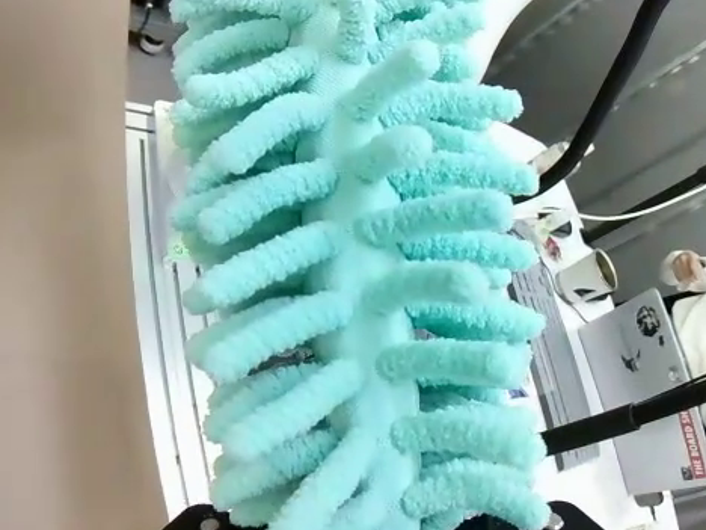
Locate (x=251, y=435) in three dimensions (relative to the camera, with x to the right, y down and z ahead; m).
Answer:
(-0.017, 0.028, 0.086)

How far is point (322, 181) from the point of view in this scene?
9.8cm

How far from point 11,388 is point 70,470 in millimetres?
74

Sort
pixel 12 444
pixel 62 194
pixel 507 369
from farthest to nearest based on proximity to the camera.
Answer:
1. pixel 62 194
2. pixel 12 444
3. pixel 507 369

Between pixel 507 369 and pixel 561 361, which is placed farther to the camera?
pixel 561 361

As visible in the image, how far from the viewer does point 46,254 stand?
1.345ft

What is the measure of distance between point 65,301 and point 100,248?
65mm

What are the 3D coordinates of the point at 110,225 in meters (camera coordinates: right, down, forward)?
(-0.223, -0.039, 0.468)

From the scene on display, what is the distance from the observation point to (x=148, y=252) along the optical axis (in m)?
0.541

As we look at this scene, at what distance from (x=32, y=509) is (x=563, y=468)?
0.644m

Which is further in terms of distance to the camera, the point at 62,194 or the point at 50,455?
the point at 62,194

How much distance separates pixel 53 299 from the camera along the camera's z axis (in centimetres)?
39.6

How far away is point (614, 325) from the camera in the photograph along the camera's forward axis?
846 mm

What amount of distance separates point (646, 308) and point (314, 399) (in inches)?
34.57

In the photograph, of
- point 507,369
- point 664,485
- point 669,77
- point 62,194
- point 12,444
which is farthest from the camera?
point 669,77

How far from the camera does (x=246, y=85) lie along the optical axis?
98 mm

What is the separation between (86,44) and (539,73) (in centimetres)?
169.8

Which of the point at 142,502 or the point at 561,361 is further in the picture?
the point at 561,361

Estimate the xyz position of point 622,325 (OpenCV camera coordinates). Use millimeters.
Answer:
(453, 95, 837)

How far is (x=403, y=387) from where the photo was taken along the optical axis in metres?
0.097

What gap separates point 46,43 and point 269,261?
1.961 feet

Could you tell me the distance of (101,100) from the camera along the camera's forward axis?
0.535m

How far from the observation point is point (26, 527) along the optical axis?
0.963 feet
